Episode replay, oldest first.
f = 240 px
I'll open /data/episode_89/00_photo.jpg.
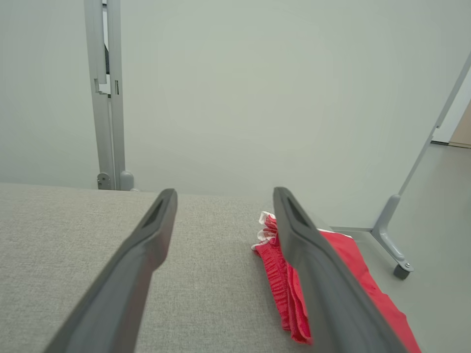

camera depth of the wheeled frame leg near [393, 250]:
95 cm
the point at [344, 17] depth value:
61 cm
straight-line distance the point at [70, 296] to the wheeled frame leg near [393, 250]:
107 cm
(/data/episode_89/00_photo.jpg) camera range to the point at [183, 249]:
30 cm
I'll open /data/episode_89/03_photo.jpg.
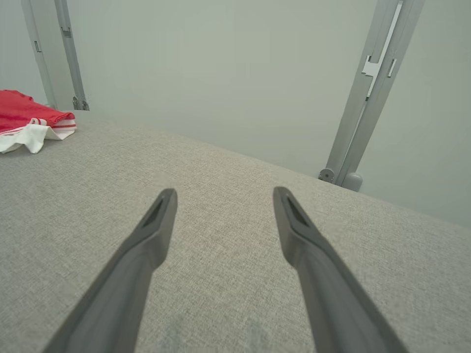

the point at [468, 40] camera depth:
42 cm
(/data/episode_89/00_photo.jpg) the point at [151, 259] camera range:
8 cm
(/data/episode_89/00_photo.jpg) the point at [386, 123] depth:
78 cm
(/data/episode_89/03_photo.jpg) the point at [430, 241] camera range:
24 cm
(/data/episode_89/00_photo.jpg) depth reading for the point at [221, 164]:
74 cm
